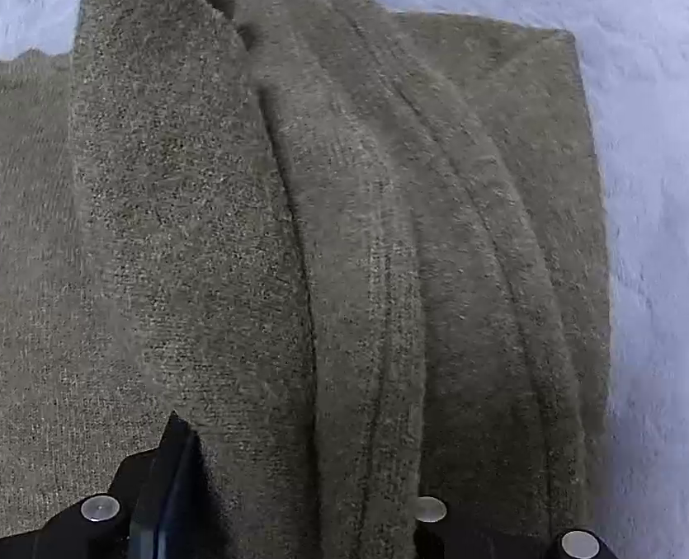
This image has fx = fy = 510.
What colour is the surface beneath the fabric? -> It is a pale, bluish white.
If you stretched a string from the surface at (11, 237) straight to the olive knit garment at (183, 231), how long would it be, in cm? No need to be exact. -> 8 centimeters
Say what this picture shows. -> It shows a close view of a folded, brownish-olive knit garment on a soft light surface, with black gripper parts at the bottom.
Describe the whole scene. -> A folded or bunched piece of knitted clothing fills most of the view, with long folds and seams running down it. It lies on a soft, fuzzy-looking surface that shows at the top and along the right side. Dark gripper parts with round silver fasteners poke in along the bottom edge.
